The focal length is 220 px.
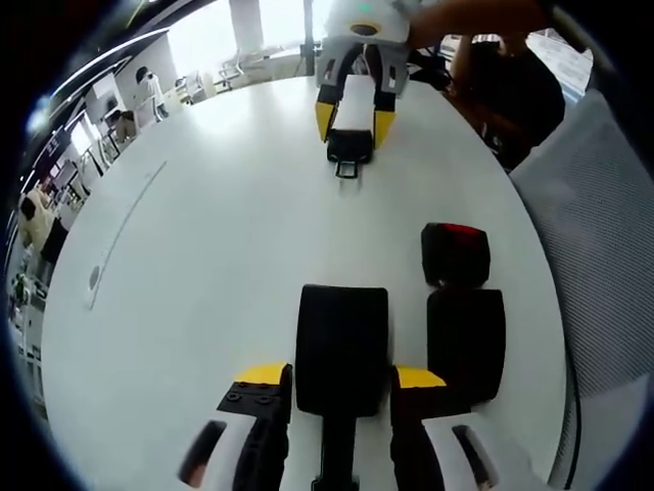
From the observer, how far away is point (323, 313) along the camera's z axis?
4.43 inches

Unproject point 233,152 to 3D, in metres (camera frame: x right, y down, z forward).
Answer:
(-0.142, -0.149, 0.247)

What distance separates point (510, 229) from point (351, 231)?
0.17 m

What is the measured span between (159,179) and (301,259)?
0.978ft

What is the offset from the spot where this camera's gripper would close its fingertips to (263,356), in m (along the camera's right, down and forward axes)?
(-0.053, 0.005, 0.013)

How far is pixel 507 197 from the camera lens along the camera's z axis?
0.646ft

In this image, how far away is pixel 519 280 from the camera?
0.484 feet

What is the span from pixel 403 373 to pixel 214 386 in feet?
0.40

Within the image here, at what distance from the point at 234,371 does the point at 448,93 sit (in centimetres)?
89.1

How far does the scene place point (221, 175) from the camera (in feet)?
0.73

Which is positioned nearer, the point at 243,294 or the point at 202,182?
the point at 243,294

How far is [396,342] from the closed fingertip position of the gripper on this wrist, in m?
0.04

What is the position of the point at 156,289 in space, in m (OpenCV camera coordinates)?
(-0.169, 0.027, 0.151)

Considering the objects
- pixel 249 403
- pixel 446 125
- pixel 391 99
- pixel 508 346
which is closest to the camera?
pixel 249 403

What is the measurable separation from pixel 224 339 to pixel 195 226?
0.402ft

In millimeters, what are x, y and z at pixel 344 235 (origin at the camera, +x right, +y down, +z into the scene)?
(6, -20, 172)

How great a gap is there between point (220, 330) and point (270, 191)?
5.42 inches

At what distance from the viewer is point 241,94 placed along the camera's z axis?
0.41 meters

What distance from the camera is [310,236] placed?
0.17 m

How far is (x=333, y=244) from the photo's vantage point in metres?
0.17

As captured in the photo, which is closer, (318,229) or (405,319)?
(405,319)

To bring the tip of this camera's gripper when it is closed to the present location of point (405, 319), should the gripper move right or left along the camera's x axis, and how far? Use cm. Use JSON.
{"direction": "right", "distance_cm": 4.3}

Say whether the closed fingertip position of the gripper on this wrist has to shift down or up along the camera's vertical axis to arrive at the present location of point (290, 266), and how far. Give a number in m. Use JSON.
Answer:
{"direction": "up", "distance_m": 0.055}

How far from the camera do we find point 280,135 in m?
0.26

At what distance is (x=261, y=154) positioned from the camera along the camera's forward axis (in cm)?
23.7

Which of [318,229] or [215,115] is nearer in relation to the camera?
[318,229]

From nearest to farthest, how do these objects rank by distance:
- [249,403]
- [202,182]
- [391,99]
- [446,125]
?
[249,403] → [391,99] → [202,182] → [446,125]
